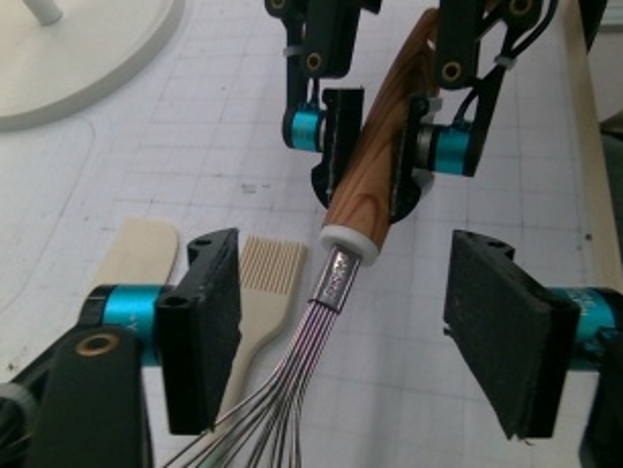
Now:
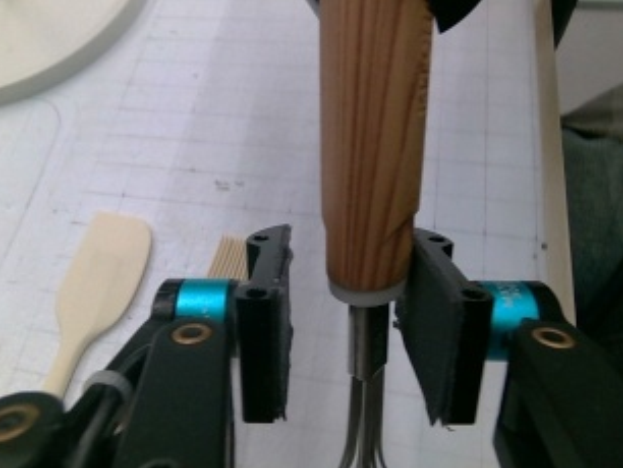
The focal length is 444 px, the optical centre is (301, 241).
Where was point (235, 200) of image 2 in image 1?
[261, 202]
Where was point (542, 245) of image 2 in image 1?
[586, 236]
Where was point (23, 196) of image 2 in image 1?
[57, 206]
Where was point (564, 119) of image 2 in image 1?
[603, 125]
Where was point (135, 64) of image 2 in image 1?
[166, 81]
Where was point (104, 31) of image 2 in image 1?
[138, 52]
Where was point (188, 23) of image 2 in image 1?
[217, 42]
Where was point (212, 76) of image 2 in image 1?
[240, 88]
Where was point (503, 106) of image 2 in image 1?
[535, 101]
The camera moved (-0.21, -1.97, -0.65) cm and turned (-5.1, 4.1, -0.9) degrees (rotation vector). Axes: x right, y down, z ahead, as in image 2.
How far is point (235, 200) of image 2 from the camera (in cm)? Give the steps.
Same point in image 1: (261, 202)
Lens distortion: small
Without the rotation = (261, 202) rotated by (5.1, -4.1, 0.9) degrees = (229, 160)
Parallax in y = 160 - 200 = -40 px
Pixels from centre = 160 - 241 = -81 px
Depth = (focal length * move down - pixels from centre * move ahead) / parallax = (444 * (-1.97) - (-81) * (-0.65)) / (-40) = (-874.68 - 52.65) / (-40) = -927.33 / (-40) = 23.2 cm
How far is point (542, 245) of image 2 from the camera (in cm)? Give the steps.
Same point in image 1: (586, 236)
Lens distortion: small
Without the rotation = (586, 236) rotated by (5.1, -4.1, 0.9) degrees = (544, 201)
Parallax in y = 201 - 245 = -44 px
Pixels from centre = 201 - 241 = -40 px
Depth = (focal length * move down - pixels from centre * move ahead) / parallax = (444 * (-1.97) - (-40) * (-0.65)) / (-44) = (-874.68 - 26) / (-44) = -900.68 / (-44) = 20.5 cm
